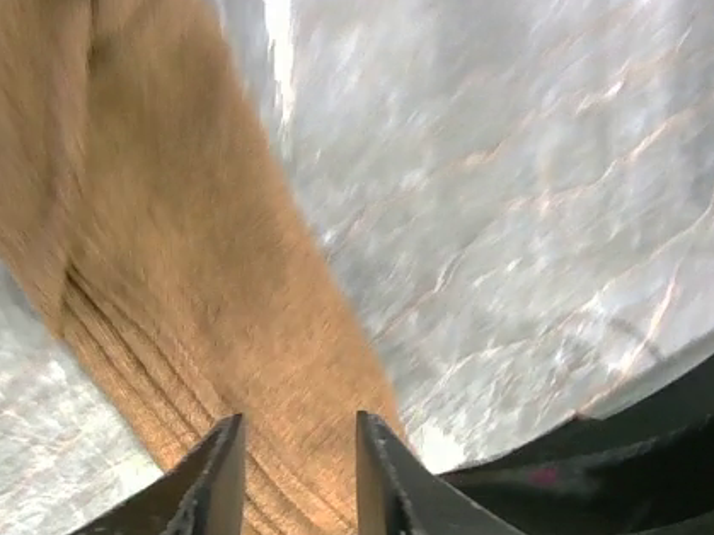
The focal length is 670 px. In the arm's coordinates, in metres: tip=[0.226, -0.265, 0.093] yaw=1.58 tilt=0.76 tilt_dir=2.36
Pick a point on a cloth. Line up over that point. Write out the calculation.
Cloth: at (75, 103)
Where the gripper would land: (170, 339)
Offset right in the picture ≈ -0.021 m
Offset up in the picture ≈ 0.069 m
Picture right, in the arm's axes = (cos(yaw), sin(yaw)) = (cos(1.58), sin(1.58)) = (-0.009, 1.000)
Picture up, in the arm's axes = (-sin(yaw), cos(yaw)) = (-1.000, -0.009)
Move = offset right × picture right + offset up × picture up = -0.021 × (-0.009, 1.000) + 0.069 × (-1.000, -0.009) = (-0.069, -0.022) m
Target = tip + move = (0.226, -0.265) + (-0.069, -0.022) = (0.157, -0.287) m
Length of the move = √((-0.069)² + (-0.022)²) = 0.072 m
Lined up before the move (within 0.02 m)? 0.072 ≥ 0.02, so no
